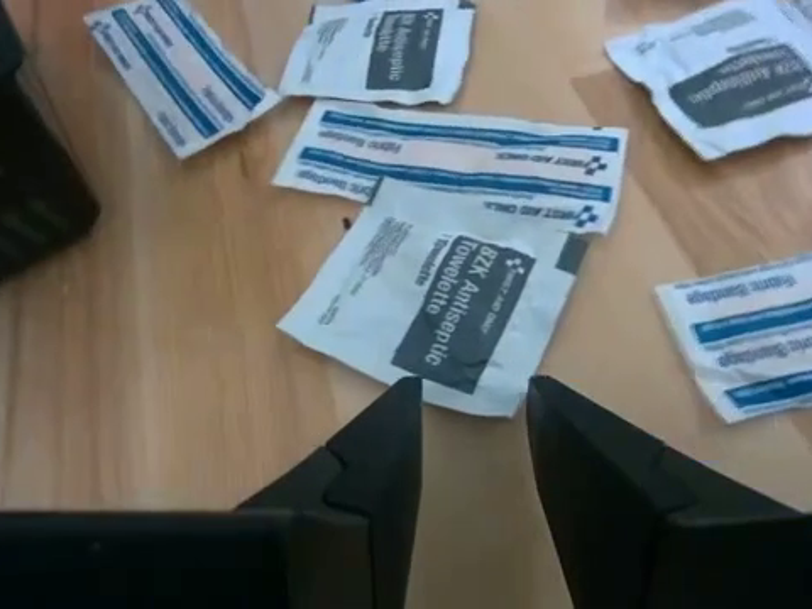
Would tapping the blue-striped strip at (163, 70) from the left move it closer to the middle of the image?
a) no
b) yes
=> b)
If this photo were flipped vertically, which side would the blue-striped strip be on, right or left?
a) left
b) right
=> a)
